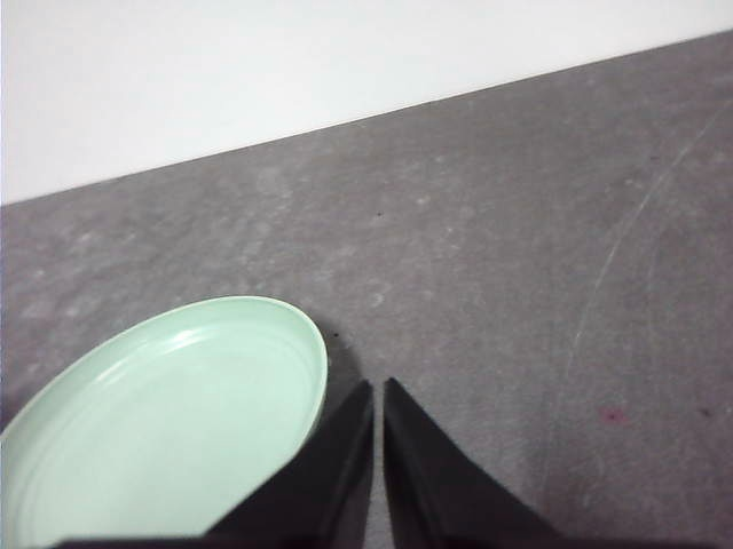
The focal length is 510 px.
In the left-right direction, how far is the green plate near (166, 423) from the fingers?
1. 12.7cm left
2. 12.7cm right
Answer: 1. 12.7cm left
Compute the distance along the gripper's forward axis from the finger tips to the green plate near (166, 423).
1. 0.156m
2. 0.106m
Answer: 1. 0.156m
